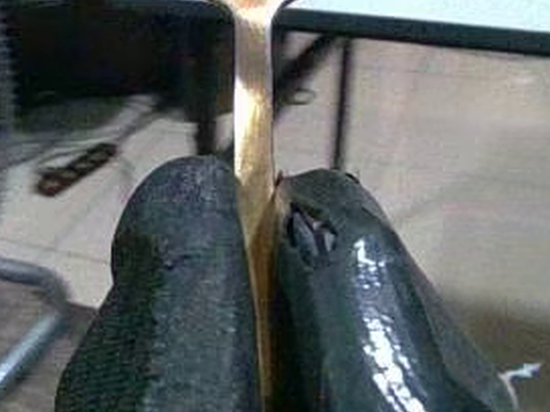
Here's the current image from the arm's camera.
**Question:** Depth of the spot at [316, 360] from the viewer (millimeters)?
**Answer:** 66 millimeters from the camera.

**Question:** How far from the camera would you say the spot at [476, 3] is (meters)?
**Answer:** The camera is 0.668 meters from the spot at [476, 3].

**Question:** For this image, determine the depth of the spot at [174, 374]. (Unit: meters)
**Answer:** 0.060 meters.

